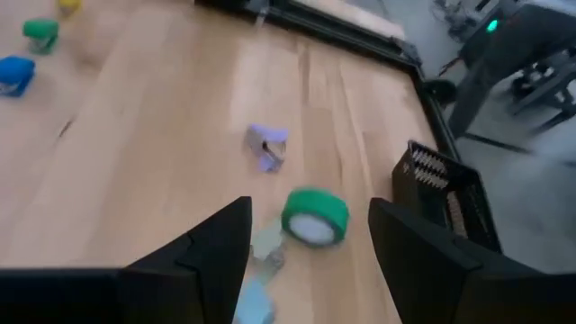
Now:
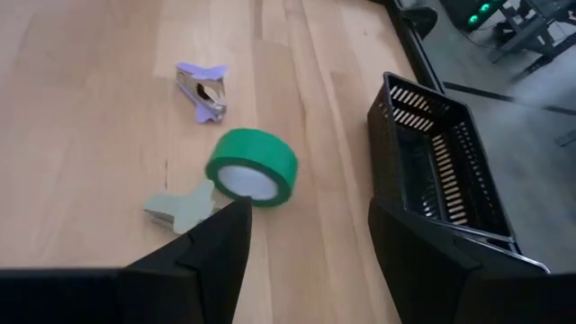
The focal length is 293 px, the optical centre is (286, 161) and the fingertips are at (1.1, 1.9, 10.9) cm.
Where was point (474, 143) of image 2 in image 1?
[482, 202]
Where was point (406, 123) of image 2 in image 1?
[425, 181]
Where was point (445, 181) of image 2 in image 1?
[456, 231]
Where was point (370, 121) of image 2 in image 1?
[394, 176]
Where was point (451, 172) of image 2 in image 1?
[461, 222]
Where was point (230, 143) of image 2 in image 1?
[300, 198]
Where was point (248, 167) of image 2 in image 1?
[313, 217]
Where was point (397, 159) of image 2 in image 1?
[416, 208]
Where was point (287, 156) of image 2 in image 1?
[342, 210]
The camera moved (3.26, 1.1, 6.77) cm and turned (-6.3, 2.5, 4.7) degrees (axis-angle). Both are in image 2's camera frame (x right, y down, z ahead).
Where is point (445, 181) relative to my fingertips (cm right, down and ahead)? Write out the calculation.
Same point in image 1: (456, 231)
Lens distortion: small
Corrected for the turn = (456, 231) rotated by (6.3, -2.5, -4.7) degrees = (440, 184)
Shift in x = 440 - 445 = -5 px, too small to triangulate
Depth ≈ 31.1 cm
Right of the camera ≈ 17.1 cm
Down from the camera ≈ 2.1 cm
From the fingertips = (right, down, depth) - fingertips = (17.1, 2.1, 31.1) - (1.1, 1.9, 10.9) = (16.0, 0.2, 20.2) cm
Between the fingers? no
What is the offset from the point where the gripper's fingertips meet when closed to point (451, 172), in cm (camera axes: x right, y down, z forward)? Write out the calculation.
Same point in image 1: (461, 222)
Lens distortion: small
Corrected for the turn = (461, 222) rotated by (6.3, -2.5, -4.7) degrees = (445, 175)
Shift in x = 445 - 451 = -6 px, too small to triangulate
Depth ≈ 31.0 cm
Right of the camera ≈ 17.7 cm
Down from the camera ≈ 1.1 cm
From the fingertips = (right, down, depth) - fingertips = (17.7, 1.1, 31.0) - (1.1, 1.9, 10.9) = (16.6, -0.8, 20.1) cm
Between the fingers? no
